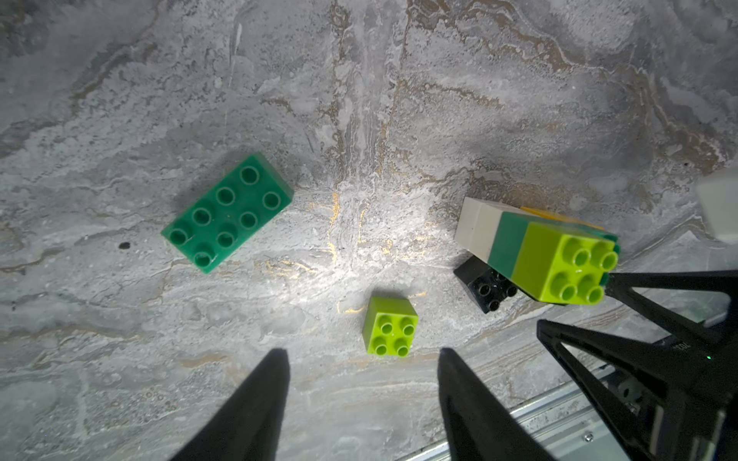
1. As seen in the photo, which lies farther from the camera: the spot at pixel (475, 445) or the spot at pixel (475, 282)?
The spot at pixel (475, 282).
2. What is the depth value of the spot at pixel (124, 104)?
13.4 cm.
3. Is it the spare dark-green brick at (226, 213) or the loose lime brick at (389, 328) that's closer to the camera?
The spare dark-green brick.
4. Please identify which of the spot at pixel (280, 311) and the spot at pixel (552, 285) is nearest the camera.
The spot at pixel (552, 285).
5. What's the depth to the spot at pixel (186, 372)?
17.9 cm.
